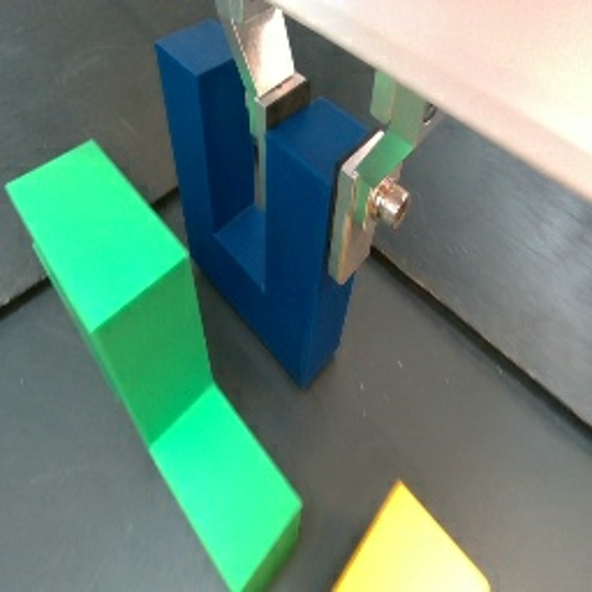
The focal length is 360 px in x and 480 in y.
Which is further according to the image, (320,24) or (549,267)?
(549,267)

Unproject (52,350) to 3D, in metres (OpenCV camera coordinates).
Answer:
(-0.134, 0.022, 0.202)

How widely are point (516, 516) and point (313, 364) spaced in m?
0.109

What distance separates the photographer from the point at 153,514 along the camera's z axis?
163mm

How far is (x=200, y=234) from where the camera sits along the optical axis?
0.703 ft

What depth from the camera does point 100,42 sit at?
0.234 metres

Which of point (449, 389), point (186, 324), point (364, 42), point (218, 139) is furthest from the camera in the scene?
point (449, 389)

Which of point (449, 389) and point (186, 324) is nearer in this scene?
point (186, 324)

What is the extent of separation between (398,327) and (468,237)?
56mm

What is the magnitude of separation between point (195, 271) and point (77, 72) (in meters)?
0.120

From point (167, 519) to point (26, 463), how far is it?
2.88 inches

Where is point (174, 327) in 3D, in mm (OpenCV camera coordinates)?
(-36, 7, 113)

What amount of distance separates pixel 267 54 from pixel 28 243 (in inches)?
6.88

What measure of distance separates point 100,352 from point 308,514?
0.360ft

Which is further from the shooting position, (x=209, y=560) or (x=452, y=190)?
(x=452, y=190)

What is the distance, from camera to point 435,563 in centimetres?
12.3

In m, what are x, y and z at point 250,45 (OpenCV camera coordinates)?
(-0.013, -0.067, 0.127)

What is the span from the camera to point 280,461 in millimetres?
177

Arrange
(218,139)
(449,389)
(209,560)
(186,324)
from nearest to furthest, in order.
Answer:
(186,324), (209,560), (218,139), (449,389)

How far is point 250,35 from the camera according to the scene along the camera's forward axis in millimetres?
126

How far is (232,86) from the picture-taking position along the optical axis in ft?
0.558

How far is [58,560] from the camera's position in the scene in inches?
6.01

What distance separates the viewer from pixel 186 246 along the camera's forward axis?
0.806 ft
